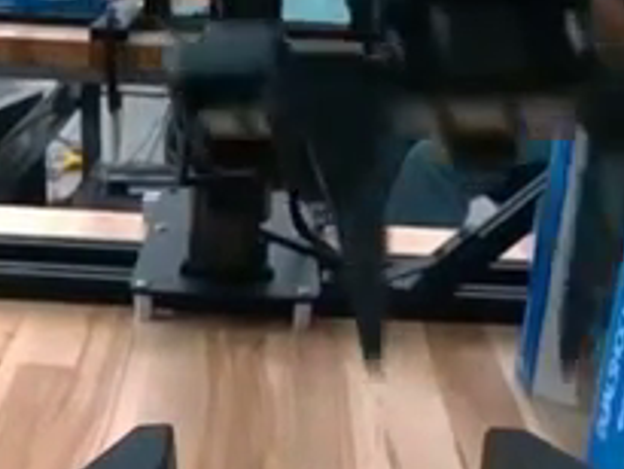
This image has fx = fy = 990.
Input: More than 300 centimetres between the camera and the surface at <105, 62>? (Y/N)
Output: N.
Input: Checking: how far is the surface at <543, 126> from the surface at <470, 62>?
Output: Roughly 2.9 centimetres.
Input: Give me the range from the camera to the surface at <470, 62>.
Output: Roughly 27.6 centimetres.
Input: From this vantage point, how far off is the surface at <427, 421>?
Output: Roughly 55.4 centimetres.
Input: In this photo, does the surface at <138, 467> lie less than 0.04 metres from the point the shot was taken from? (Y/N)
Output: N.
